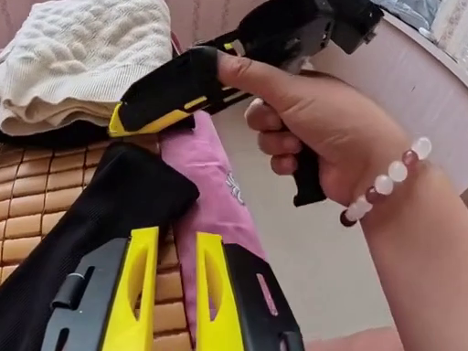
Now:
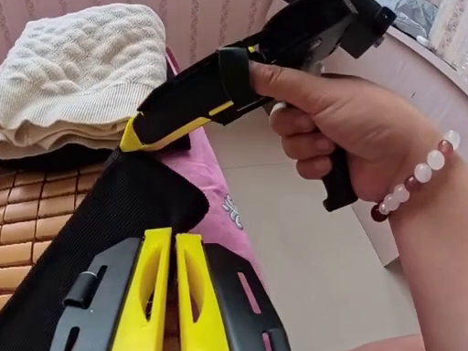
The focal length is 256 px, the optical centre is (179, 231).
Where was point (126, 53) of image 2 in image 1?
[132, 35]
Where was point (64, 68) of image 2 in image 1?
[72, 48]
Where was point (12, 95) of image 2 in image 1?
[22, 73]
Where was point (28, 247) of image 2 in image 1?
[38, 219]
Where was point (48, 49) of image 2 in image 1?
[56, 30]
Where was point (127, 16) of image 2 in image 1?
[133, 0]
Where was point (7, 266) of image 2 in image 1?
[17, 237]
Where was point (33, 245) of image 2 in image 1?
[42, 217]
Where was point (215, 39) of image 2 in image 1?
[217, 24]
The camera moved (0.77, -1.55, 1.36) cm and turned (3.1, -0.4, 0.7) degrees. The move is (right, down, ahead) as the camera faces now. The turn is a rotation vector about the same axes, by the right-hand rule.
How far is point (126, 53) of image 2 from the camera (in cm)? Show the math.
Same point in image 1: (132, 35)
Lens distortion: too large to triangulate
Estimated depth: about 35.8 cm
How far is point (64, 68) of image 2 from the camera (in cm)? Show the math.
Same point in image 1: (72, 48)
Lens distortion: too large to triangulate
Estimated depth: about 33.0 cm
